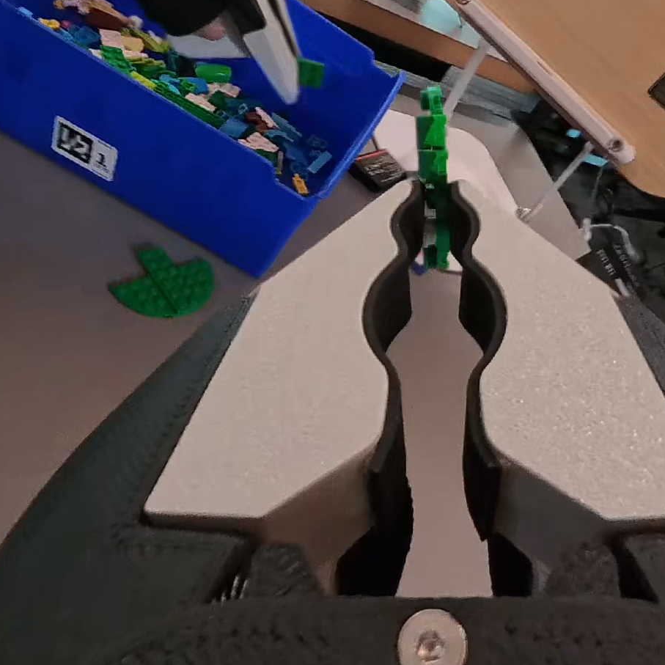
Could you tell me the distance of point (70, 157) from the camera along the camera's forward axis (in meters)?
0.40

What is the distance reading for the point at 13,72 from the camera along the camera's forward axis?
1.182 ft

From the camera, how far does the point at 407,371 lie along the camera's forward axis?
1.441 ft

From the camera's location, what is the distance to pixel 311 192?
497 millimetres

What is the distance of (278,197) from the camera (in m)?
0.36

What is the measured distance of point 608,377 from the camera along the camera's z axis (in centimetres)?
7.7

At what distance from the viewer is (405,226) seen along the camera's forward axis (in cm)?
11.6
